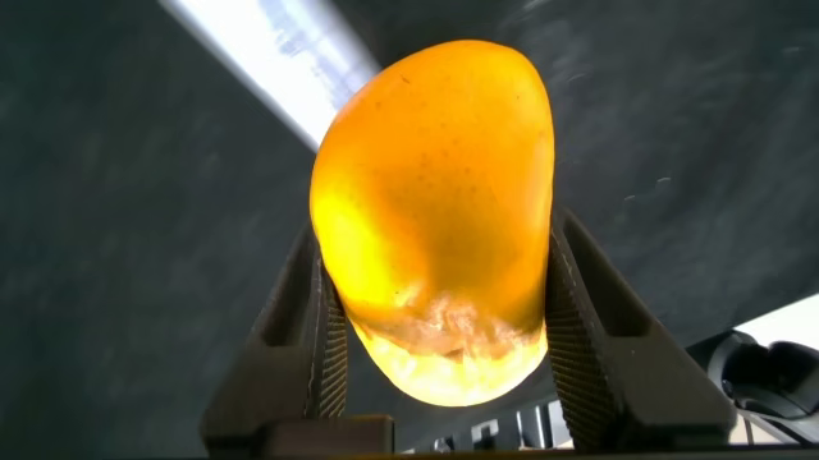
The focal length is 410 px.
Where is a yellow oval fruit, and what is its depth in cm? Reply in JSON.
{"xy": [430, 187], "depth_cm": 7.4}
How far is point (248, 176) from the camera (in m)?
0.185
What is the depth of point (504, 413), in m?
0.398
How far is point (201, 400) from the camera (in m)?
0.245
